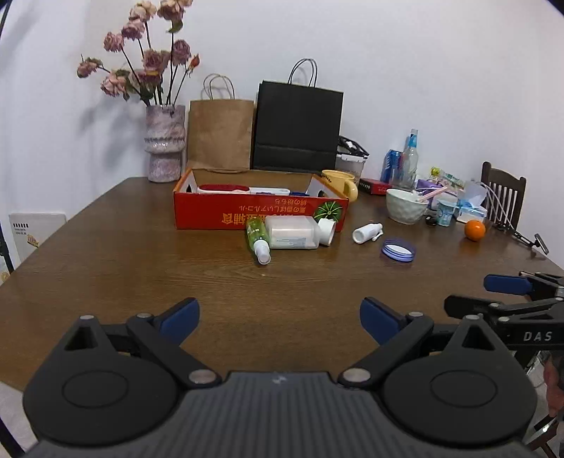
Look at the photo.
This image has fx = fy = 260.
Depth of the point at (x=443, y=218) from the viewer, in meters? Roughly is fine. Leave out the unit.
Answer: 0.65
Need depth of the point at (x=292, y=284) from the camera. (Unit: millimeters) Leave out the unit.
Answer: 343
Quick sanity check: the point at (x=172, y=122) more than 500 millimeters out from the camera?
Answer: Yes.
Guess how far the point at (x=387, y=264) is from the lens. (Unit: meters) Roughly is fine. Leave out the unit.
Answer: 0.42
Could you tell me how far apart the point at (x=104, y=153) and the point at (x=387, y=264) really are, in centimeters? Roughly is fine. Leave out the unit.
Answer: 94
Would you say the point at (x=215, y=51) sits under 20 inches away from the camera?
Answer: No.
